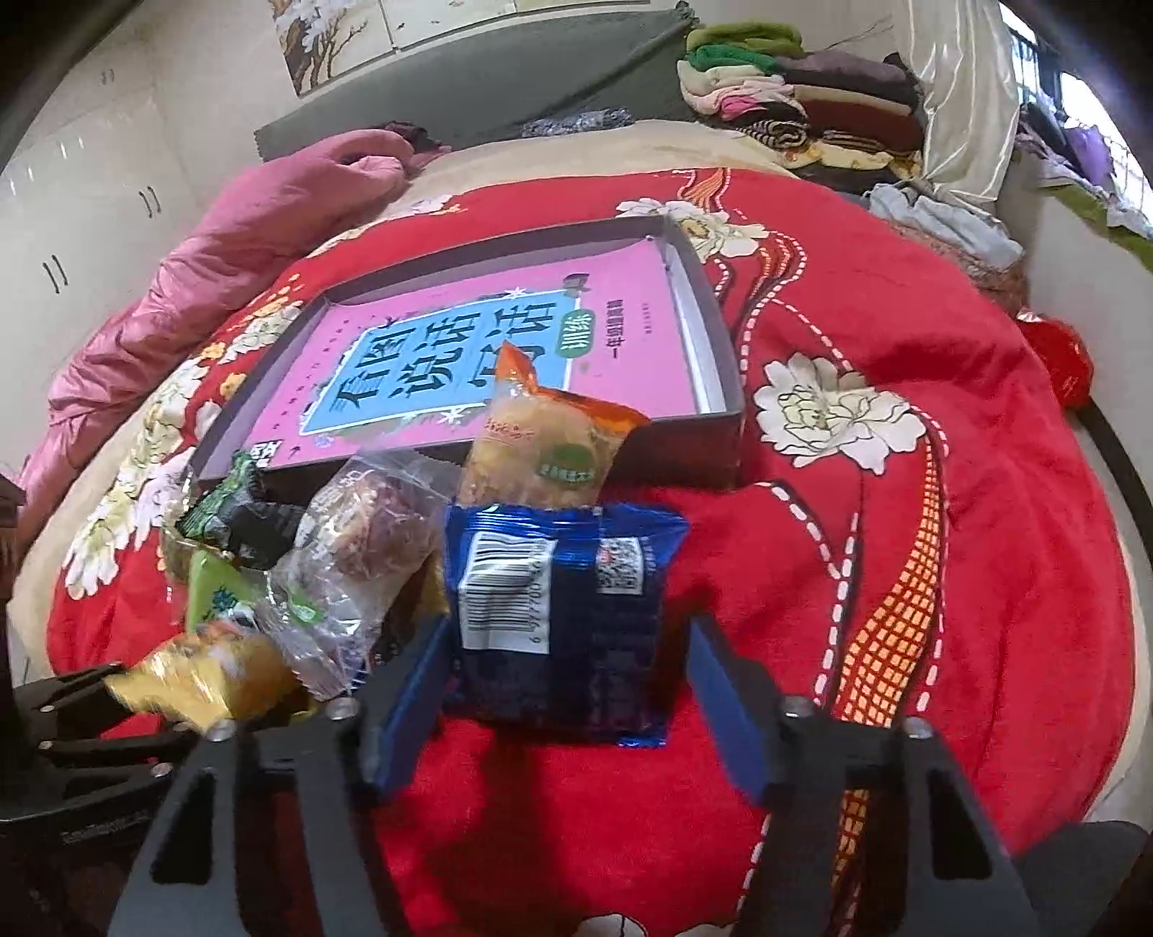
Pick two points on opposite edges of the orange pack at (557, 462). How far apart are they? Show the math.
True size ≈ 3.9 cm
Edges: (485, 423), (602, 487)
Size in the image = √((602 - 485)² + (487 - 423)²) = 133 px
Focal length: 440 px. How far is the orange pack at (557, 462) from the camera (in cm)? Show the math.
Distance = focal length × true size / size in the image = 440 × 3.9 / 133 = 12.9 cm
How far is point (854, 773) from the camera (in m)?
0.057
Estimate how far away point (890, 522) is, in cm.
13.1
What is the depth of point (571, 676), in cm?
10.6
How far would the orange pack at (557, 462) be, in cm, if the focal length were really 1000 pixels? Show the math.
Distance = focal length × true size / size in the image = 1000 × 3.9 / 133 = 29.3 cm
